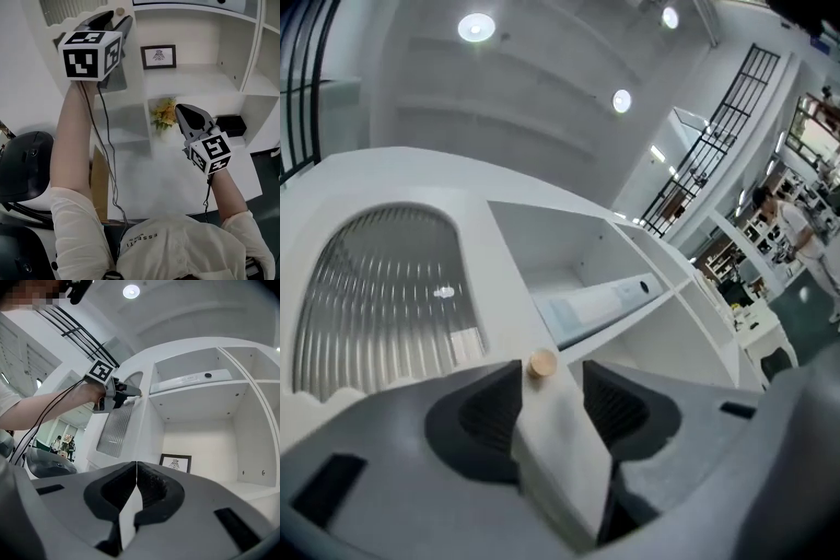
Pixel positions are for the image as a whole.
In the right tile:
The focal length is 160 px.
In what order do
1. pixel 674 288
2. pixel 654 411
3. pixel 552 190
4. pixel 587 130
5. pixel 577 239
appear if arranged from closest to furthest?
1. pixel 654 411
2. pixel 674 288
3. pixel 577 239
4. pixel 552 190
5. pixel 587 130

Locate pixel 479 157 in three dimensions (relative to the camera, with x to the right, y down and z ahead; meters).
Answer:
(-1.830, -2.850, 3.049)

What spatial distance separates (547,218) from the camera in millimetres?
399

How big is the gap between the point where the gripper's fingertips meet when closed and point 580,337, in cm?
7.5

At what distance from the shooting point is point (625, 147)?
12.827ft

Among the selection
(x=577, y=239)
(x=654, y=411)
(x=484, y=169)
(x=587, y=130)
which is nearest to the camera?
(x=654, y=411)

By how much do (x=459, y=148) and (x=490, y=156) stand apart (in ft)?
2.471

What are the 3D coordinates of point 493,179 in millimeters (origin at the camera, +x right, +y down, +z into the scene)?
(-486, -742, 1042)

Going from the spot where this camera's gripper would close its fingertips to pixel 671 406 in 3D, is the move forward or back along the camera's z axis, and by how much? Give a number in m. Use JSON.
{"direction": "back", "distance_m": 0.063}

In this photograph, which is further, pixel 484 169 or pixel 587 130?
pixel 587 130

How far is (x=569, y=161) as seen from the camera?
13.447 feet

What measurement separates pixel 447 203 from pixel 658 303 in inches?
16.85

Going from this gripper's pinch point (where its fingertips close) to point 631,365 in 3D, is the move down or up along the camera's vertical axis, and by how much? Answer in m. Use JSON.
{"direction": "down", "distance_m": 0.217}

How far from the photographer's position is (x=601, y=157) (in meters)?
4.194

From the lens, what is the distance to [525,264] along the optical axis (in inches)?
19.12

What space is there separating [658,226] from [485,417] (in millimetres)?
5043

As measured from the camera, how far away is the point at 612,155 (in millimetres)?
4135

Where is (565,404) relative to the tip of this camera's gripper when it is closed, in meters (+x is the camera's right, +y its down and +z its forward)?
(0.001, 0.047, 0.004)

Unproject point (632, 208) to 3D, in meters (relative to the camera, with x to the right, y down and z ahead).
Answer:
(2.602, -2.555, 5.378)

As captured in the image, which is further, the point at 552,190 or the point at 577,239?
the point at 552,190

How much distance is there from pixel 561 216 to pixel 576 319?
0.317 m

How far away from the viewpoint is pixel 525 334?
141 mm

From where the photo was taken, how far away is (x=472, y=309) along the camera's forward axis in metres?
0.136

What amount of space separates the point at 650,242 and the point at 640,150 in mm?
5334

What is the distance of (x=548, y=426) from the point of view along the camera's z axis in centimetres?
9.8

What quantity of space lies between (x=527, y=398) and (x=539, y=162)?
16.176 ft
